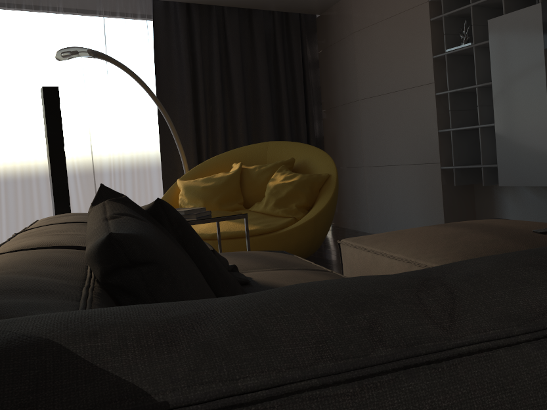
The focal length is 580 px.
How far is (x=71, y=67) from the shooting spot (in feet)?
19.0

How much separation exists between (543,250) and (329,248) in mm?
4629

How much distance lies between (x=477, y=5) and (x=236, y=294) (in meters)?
3.88

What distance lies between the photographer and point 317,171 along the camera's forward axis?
4.53 metres

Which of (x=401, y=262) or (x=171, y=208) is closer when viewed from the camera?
(x=171, y=208)

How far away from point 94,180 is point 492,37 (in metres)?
3.97

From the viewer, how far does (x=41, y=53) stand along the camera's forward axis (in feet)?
18.6

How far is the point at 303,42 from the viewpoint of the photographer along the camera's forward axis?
6.70 meters

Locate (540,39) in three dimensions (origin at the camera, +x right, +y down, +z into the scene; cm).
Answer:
(186, -116, 386)

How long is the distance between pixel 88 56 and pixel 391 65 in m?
2.69

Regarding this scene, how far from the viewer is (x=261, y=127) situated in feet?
21.4

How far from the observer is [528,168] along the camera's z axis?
13.4 ft

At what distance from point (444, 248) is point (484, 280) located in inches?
73.1

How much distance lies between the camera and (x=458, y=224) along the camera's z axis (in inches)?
111

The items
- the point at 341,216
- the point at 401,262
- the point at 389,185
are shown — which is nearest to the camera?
the point at 401,262

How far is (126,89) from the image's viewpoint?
19.8 ft

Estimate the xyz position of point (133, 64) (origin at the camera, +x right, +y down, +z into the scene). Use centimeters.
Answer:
(-145, -147, 610)

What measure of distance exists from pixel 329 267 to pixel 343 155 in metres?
2.39

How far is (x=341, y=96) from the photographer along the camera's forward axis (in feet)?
20.7

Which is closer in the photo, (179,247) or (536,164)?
(179,247)

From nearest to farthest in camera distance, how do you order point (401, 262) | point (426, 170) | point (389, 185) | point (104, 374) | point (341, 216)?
point (104, 374), point (401, 262), point (426, 170), point (389, 185), point (341, 216)

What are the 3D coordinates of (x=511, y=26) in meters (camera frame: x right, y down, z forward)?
(1.74, -1.31, 4.07)

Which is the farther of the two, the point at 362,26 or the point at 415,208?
the point at 362,26
